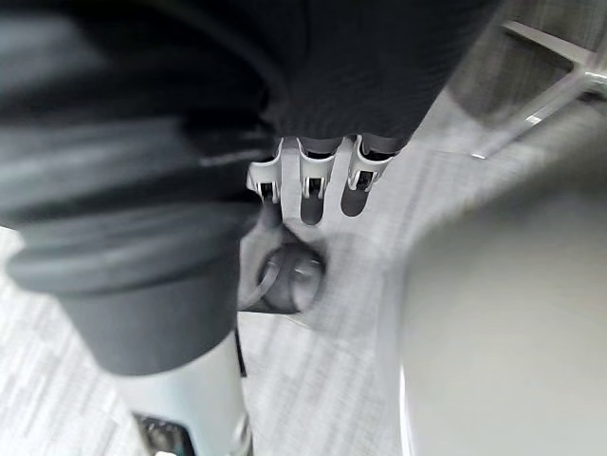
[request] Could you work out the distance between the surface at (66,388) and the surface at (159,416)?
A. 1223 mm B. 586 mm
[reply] A.
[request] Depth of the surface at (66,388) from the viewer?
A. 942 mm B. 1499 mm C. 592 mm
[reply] A.
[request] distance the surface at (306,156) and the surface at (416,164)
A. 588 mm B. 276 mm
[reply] A.
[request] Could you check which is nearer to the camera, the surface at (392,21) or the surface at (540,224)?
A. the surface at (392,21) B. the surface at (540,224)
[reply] A.
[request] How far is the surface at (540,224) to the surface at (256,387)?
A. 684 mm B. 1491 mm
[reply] A.
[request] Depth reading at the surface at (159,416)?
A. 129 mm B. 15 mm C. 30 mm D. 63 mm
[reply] D.
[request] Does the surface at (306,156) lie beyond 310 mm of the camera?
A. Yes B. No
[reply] B.
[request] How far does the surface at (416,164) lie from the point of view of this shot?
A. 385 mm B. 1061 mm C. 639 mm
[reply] C.
